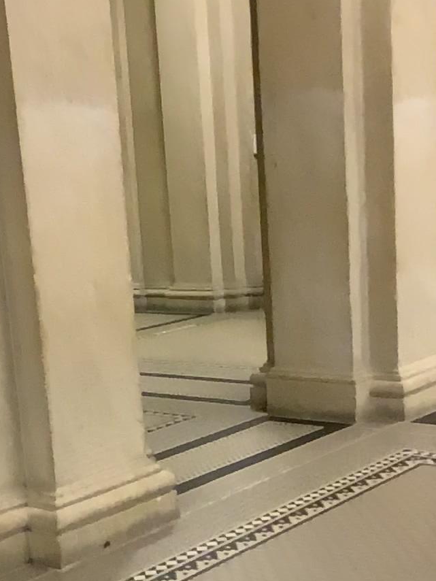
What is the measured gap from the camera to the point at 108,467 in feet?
14.3

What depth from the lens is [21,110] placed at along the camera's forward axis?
4022 millimetres

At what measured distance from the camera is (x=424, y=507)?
14.7 feet

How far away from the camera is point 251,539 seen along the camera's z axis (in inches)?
167

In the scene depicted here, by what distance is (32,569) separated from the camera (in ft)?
13.3

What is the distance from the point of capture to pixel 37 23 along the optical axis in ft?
13.3

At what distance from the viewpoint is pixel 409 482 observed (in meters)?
4.83

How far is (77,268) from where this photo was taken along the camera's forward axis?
166 inches
